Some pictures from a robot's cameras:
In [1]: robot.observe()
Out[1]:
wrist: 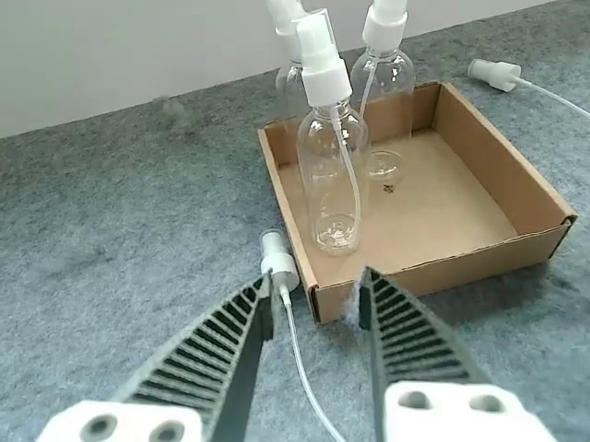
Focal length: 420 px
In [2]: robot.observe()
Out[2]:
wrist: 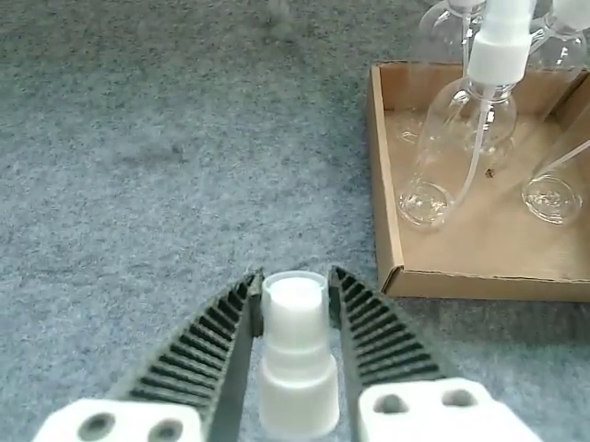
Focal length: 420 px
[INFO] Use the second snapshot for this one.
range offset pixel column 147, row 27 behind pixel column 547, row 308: 12.0 centimeters.
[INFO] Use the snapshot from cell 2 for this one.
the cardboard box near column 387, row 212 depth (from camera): 22.4 centimeters.
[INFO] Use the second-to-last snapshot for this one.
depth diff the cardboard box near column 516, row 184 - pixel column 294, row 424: 4.9 centimeters.
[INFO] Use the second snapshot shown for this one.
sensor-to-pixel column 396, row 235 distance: 21.5 centimeters.
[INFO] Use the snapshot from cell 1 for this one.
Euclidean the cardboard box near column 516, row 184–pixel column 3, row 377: 33.3 centimeters.
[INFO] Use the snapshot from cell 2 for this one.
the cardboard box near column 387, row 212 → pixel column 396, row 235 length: 1.5 centimeters.
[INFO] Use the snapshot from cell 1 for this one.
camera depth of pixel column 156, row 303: 26.9 centimeters.
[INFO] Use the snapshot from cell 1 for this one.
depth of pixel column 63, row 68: 39.2 centimeters.
